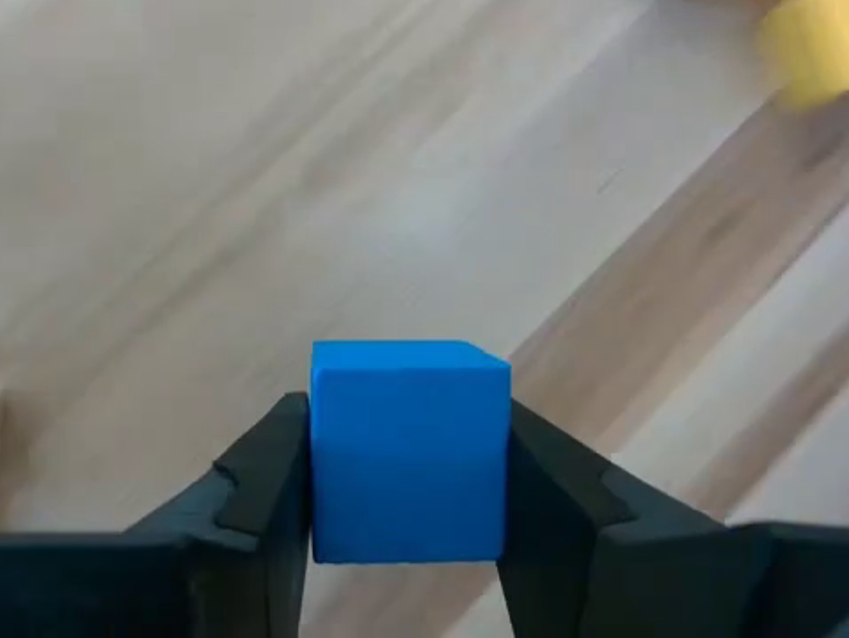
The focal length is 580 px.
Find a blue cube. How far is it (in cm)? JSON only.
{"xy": [409, 397], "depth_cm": 8.5}
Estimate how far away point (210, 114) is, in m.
0.13
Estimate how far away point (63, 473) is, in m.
0.13
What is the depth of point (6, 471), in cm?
12.3
